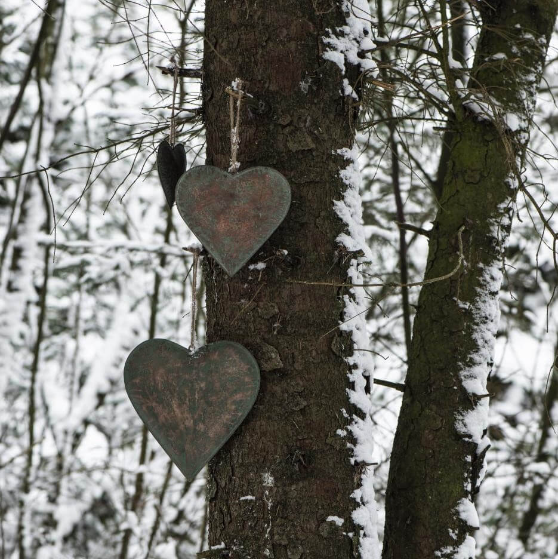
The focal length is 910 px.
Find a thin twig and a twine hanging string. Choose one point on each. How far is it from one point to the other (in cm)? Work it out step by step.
Thin twig: at (247, 304), depth ≈ 98.0 cm
Twine hanging string: at (194, 293), depth ≈ 104.0 cm
Gap across the image ≈ 6.3 cm
Depth gap = 104.0 - 98.0 = 6.0 cm
Straight-line distance = √(gap across the image² + depth gap²) = √(6.3² + 6.0²) = 8.7 cm
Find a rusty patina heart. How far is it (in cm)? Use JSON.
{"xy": [191, 396], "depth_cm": 100.5}
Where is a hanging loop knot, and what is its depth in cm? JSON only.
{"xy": [234, 119], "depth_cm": 100.5}
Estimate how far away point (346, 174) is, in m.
1.024
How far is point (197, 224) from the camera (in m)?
1.005
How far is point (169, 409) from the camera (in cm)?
100.9
